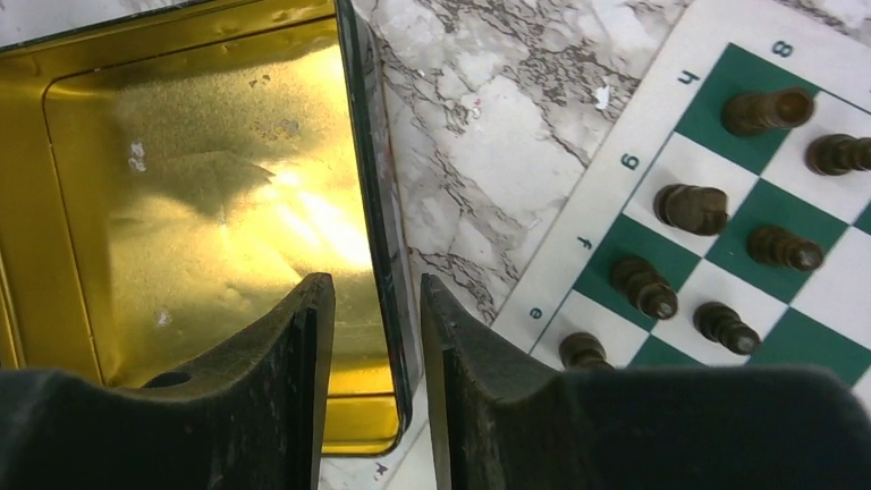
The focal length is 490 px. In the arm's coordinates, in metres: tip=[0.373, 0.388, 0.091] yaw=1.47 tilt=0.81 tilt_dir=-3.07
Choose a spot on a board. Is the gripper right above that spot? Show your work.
Board: at (742, 47)
Where the gripper would land: (389, 270)
Offset right in the picture ≈ 0.129 m
Offset up in the picture ≈ 0.080 m
Picture right, in the arm's axes = (cos(yaw), sin(yaw)) = (cos(1.47), sin(1.47)) = (0.101, 0.995)
Picture up, in the arm's axes = (-sin(yaw), cos(yaw)) = (-0.995, 0.101)
Move = offset right × picture right + offset up × picture up = 0.129 × (0.101, 0.995) + 0.080 × (-0.995, 0.101) = (-0.067, 0.136) m
Target = tip + move = (0.373, 0.388) + (-0.067, 0.136) = (0.306, 0.524) m
Distance to move = √((-0.067)² + 0.136²) = 0.152 m
Lined up (within 0.02 m)? 0.152 ≥ 0.02, so no
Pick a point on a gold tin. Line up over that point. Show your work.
Gold tin: at (168, 138)
Where the gripper would land: (389, 270)
Offset right in the picture ≈ -0.114 m
Offset up in the picture ≈ 0.052 m
Picture right, in the arm's axes = (cos(yaw), sin(yaw)) = (cos(1.47), sin(1.47)) = (0.101, 0.995)
Picture up, in the arm's axes = (-sin(yaw), cos(yaw)) = (-0.995, 0.101)
Move = offset right × picture right + offset up × picture up = -0.114 × (0.101, 0.995) + 0.052 × (-0.995, 0.101) = (-0.063, -0.108) m
Target = tip + move = (0.373, 0.388) + (-0.063, -0.108) = (0.310, 0.280) m
Distance to move = √((-0.063)² + (-0.108)²) = 0.125 m
Lined up before the move (within 0.02 m)? 0.125 ≥ 0.02, so no
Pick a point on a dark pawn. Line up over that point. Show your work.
Dark pawn: at (639, 280)
Where the gripper would land: (389, 270)
Offset right in the picture ≈ 0.091 m
Offset up in the picture ≈ -0.008 m
Picture right, in the arm's axes = (cos(yaw), sin(yaw)) = (cos(1.47), sin(1.47)) = (0.101, 0.995)
Picture up, in the arm's axes = (-sin(yaw), cos(yaw)) = (-0.995, 0.101)
Move = offset right × picture right + offset up × picture up = 0.091 × (0.101, 0.995) + (-0.008) × (-0.995, 0.101) = (0.017, 0.090) m
Target = tip + move = (0.373, 0.388) + (0.017, 0.090) = (0.390, 0.478) m
Distance to move = √(0.017² + 0.090²) = 0.092 m
Lined up before the move (within 0.02 m)? 0.092 ≥ 0.02, so no
